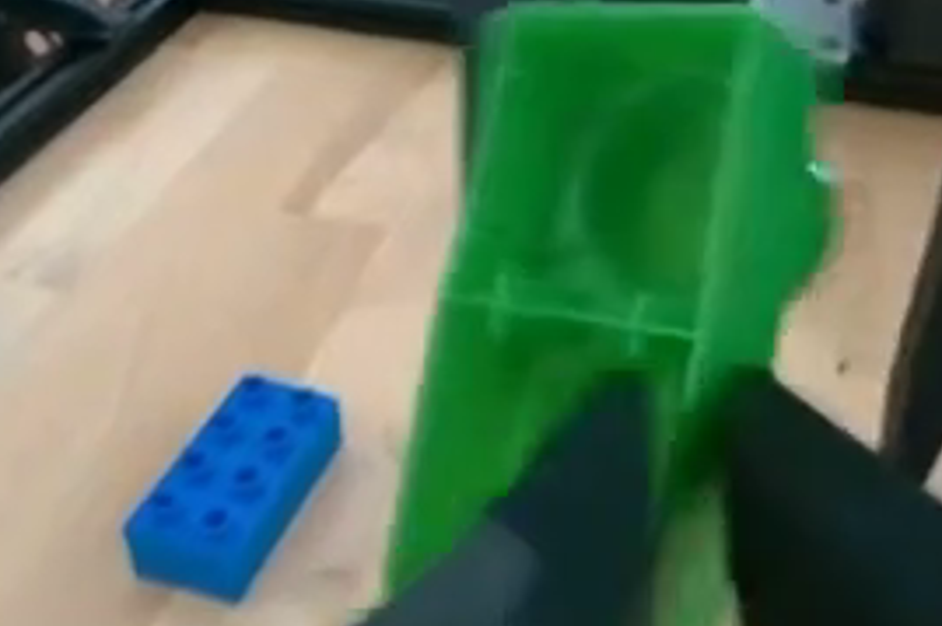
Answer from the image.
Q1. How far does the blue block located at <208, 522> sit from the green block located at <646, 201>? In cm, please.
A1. 22.3 centimetres.

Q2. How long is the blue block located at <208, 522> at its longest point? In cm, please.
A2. 6.3 centimetres.

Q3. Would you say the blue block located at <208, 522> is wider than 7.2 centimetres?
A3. No.

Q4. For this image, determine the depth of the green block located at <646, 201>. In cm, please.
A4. 11.5 centimetres.

